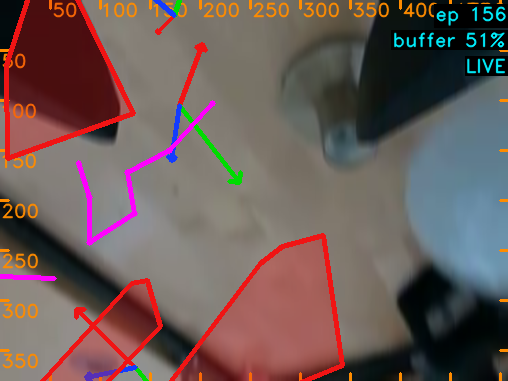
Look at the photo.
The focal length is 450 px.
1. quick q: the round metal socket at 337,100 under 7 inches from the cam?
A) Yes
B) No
B)
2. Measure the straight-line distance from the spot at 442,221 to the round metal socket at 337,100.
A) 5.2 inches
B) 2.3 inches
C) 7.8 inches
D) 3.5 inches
C)
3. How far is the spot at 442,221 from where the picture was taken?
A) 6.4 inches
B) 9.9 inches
A)
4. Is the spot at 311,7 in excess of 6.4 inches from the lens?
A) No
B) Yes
B)
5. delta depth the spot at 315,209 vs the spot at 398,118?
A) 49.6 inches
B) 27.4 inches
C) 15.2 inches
C)
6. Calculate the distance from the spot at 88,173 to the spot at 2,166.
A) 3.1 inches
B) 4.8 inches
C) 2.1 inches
A)
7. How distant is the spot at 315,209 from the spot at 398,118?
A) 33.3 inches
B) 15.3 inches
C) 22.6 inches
B)
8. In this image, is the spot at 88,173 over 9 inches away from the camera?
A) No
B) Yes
B)
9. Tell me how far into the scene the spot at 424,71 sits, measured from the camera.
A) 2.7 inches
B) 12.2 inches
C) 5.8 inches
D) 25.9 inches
A)
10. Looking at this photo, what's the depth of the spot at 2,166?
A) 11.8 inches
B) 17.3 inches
B)
